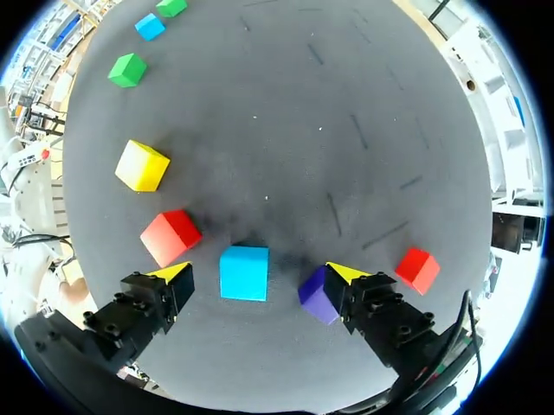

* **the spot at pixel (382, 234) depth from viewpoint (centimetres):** 13.0
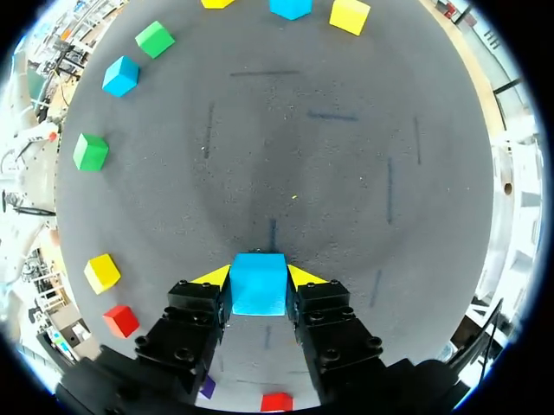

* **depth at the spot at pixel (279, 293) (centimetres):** 8.7
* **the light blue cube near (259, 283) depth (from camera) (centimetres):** 8.7
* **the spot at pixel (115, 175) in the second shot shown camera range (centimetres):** 13.1
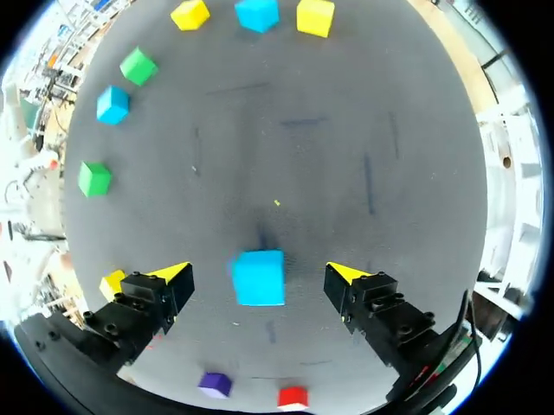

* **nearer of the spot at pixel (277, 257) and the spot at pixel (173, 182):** spot at pixel (277, 257)
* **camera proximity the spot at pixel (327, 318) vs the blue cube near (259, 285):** blue cube near (259, 285)
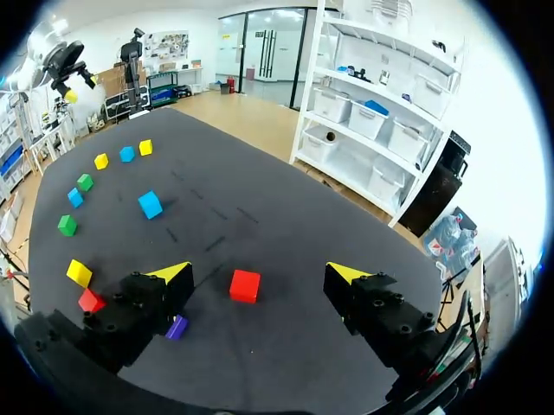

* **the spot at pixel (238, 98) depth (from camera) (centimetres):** 318.3
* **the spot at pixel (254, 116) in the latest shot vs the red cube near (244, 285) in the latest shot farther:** spot at pixel (254, 116) in the latest shot
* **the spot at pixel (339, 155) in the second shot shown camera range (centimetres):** 10.8
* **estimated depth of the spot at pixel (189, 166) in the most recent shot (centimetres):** 37.9
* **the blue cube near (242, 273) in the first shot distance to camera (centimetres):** 10.4
